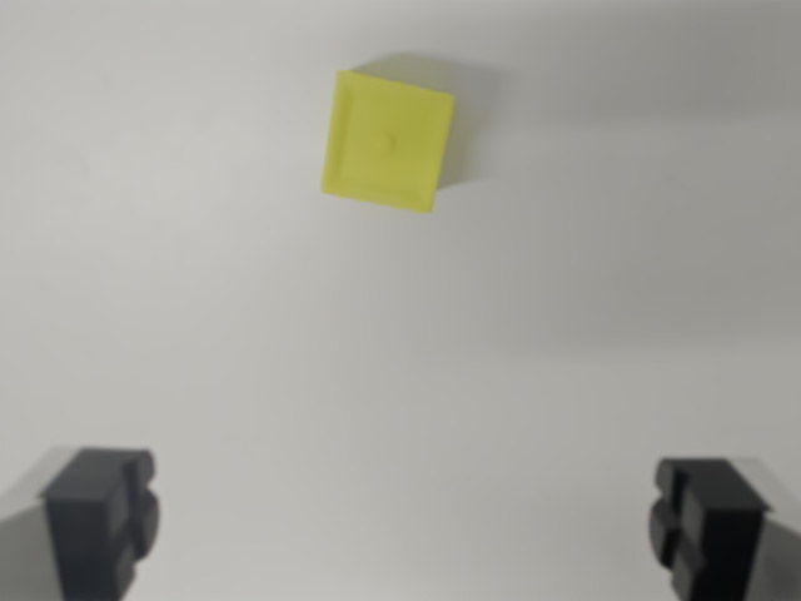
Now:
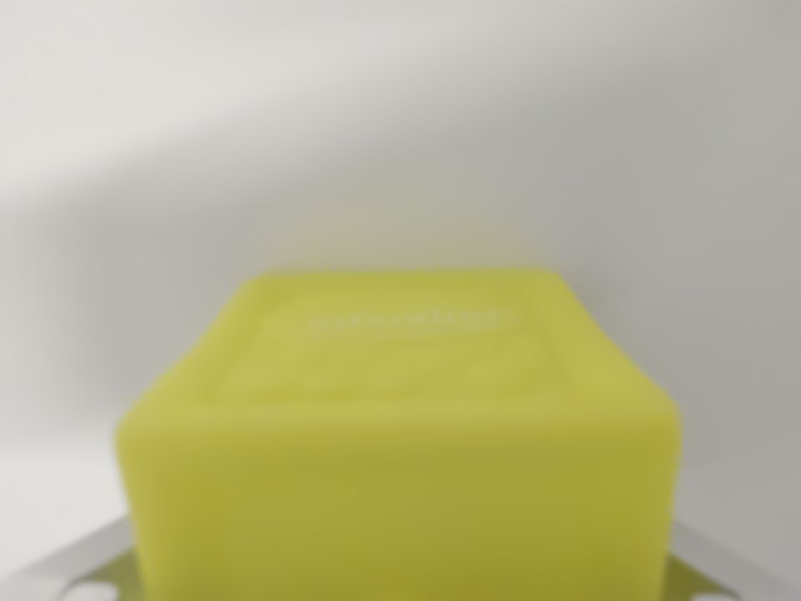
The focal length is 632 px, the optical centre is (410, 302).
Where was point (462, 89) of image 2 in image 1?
[427, 28]
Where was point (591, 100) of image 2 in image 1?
[464, 41]
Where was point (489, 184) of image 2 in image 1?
[429, 60]
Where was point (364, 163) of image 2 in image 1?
[392, 44]
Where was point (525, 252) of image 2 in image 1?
[436, 86]
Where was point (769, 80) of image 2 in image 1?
[518, 48]
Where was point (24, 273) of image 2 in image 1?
[276, 54]
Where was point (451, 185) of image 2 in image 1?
[417, 58]
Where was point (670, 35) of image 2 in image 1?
[490, 27]
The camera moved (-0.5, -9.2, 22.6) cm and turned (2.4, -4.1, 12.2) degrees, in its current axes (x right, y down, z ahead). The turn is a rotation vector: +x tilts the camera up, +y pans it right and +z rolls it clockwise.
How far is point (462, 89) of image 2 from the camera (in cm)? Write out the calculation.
Same point in image 1: (427, 28)
Lens distortion: small
With the camera's turn undone = (427, 28) rotated by (-2.4, 4.1, -12.2) degrees = (417, 56)
Shift in x = 417 - 462 = -45 px
Pixels from centre = 417 - 410 = 7 px
Depth = (focal length * move right - pixels from centre * move ahead) / shift = (632 * (-0.5) - 7 * 22.6) / (-45) = (-316 - 158.2) / (-45) = -474.2 / (-45) = 10.5 cm
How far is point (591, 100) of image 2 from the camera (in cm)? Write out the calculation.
Same point in image 1: (464, 41)
Lens distortion: small
With the camera's turn undone = (464, 41) rotated by (-2.4, 4.1, -12.2) degrees = (455, 60)
Shift in x = 455 - 591 = -136 px
Pixels from centre = 455 - 410 = 45 px
Depth = (focal length * move right - pixels from centre * move ahead) / shift = (632 * (-0.5) - 45 * 22.6) / (-136) = (-316 - 1017) / (-136) = -1333 / (-136) = 9.8 cm
